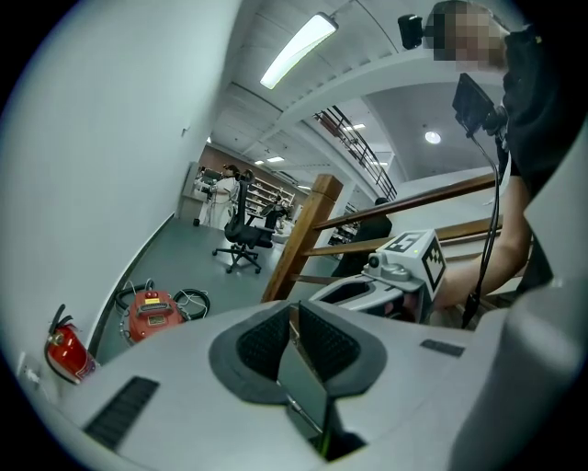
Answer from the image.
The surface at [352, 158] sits 11 ft from the camera.
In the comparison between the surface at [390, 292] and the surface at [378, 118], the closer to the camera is the surface at [390, 292].
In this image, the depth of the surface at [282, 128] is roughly 8 ft.
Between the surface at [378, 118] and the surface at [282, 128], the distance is 10 ft.
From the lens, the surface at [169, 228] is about 5 ft away.
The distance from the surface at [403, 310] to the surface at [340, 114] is 14 ft.
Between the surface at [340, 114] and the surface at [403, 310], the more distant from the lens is the surface at [340, 114].
